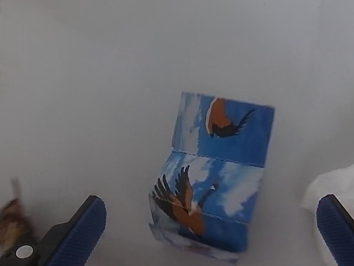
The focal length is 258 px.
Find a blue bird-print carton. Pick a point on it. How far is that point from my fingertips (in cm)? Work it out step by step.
Where the fingertips would meet: pixel (212, 196), depth ≈ 12.9 cm
Blue bird-print carton: pixel (215, 176), depth ≈ 11.4 cm
Ahead = object depth - fingertip depth = 11.4 - 12.9 = -1.5 cm
Right of the fingertips ≈ 0.1 cm
Down from the fingertips ≈ -1.4 cm
Total distance = sqrt(ahead^2 + right^2 + down^2) = sqrt((-1.5)^2 + 0.1^2 + (-1.4)^2) = 2.1 cm
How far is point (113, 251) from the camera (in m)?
0.143
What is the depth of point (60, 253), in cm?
6.6
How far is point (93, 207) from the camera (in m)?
0.095
